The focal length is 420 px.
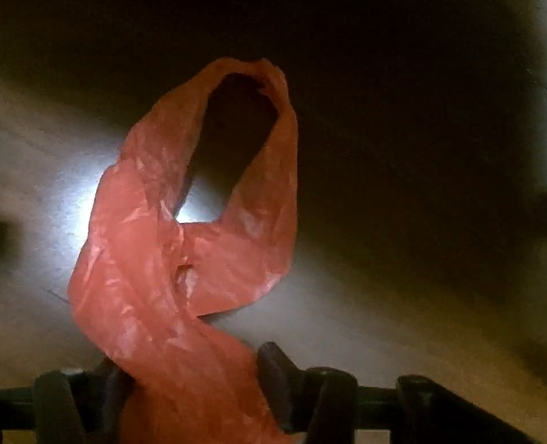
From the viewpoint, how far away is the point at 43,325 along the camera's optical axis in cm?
17.1

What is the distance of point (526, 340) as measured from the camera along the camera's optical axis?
231 mm

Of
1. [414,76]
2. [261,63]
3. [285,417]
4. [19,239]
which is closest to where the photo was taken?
[285,417]

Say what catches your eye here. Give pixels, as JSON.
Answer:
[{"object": "twisted red plastic bag", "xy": [173, 254]}]

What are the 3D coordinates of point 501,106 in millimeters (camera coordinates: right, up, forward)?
(164, 83, 261)

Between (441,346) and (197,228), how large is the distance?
15.0 cm

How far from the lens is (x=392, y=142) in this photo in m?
0.232

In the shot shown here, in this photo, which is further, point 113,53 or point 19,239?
point 113,53

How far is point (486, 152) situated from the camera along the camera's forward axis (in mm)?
248

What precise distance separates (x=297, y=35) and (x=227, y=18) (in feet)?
0.136

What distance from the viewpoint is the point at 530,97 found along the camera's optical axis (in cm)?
27.2

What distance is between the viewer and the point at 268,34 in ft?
0.751

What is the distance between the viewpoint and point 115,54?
0.207 m

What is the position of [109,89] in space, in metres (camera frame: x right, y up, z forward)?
(-0.083, 0.071, 0.202)

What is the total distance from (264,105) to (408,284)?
0.120 m

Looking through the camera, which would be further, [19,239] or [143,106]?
[143,106]

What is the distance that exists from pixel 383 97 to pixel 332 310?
12.6 cm

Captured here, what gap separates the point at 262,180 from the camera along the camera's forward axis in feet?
0.558
